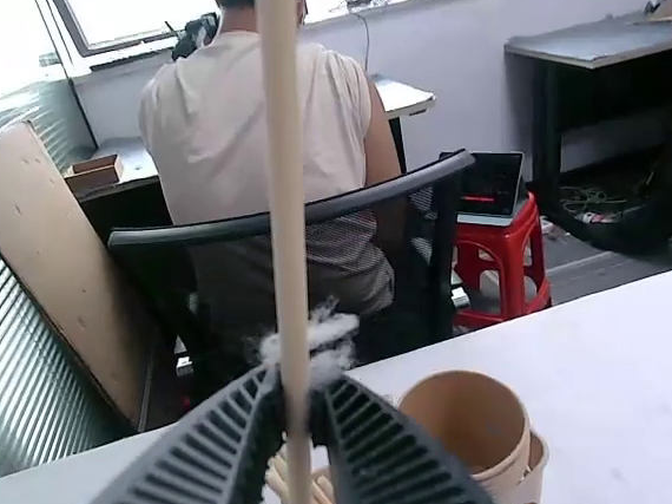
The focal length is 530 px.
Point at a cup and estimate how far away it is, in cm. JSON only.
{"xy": [469, 423], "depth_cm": 36.2}
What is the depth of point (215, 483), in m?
0.09
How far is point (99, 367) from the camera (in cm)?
133.7
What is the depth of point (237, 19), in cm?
92.2
